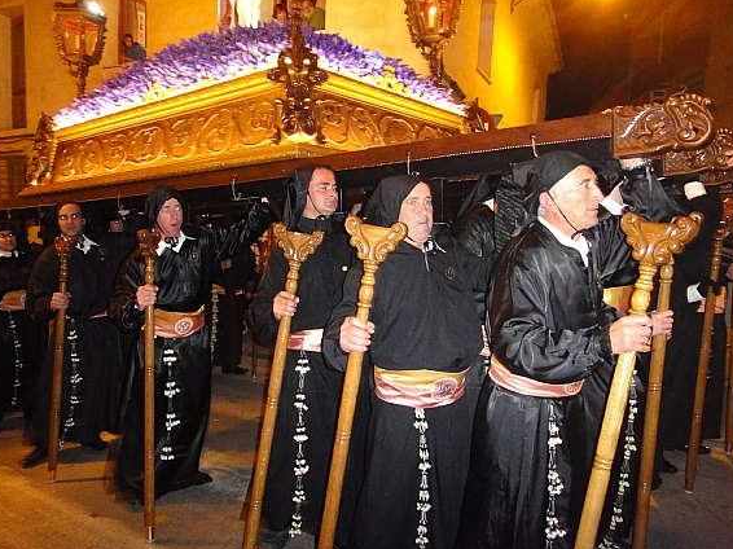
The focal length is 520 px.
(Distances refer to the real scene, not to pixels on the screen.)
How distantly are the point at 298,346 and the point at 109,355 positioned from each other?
312 centimetres

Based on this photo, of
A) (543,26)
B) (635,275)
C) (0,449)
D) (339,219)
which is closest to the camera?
(635,275)

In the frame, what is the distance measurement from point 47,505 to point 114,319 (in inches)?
61.0

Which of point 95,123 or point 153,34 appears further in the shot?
point 153,34

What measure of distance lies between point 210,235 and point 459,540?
9.90 feet

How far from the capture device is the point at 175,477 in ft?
13.8

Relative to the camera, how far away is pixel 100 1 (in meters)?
12.7

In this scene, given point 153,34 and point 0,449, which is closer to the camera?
point 0,449

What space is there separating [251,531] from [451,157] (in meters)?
2.37

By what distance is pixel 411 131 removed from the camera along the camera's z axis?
556cm

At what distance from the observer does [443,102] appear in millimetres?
6156

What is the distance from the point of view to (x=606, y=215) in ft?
9.57

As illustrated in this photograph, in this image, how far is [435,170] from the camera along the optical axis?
326cm

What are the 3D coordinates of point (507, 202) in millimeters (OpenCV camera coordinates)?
(749, -383, 2725)

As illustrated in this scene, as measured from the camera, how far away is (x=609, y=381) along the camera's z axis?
124 inches

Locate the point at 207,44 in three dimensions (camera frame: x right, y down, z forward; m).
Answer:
(-1.79, -2.60, 5.79)

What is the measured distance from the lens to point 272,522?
3.18m

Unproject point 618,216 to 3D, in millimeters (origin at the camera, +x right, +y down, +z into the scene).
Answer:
(1453, -333, 2944)

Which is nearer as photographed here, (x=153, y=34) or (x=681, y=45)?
(x=153, y=34)

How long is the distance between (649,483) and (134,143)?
6324 mm

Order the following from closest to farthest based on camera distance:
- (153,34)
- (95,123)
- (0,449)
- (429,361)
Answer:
1. (429,361)
2. (0,449)
3. (95,123)
4. (153,34)

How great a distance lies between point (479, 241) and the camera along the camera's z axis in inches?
131

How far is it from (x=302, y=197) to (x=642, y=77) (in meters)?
22.5
